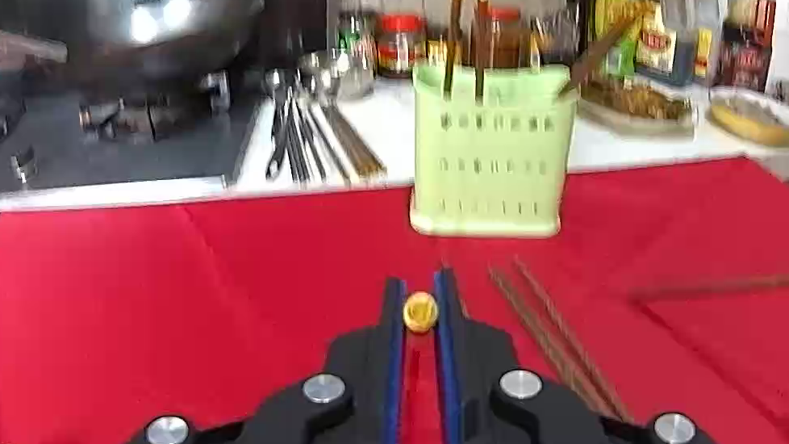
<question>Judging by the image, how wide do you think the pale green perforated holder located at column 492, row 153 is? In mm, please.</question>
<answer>Around 135 millimeters across.</answer>
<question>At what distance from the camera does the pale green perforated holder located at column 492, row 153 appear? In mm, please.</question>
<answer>Estimated at 417 millimeters.</answer>
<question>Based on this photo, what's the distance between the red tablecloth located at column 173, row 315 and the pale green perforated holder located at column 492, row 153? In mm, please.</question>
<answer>My estimate is 291 millimeters.</answer>
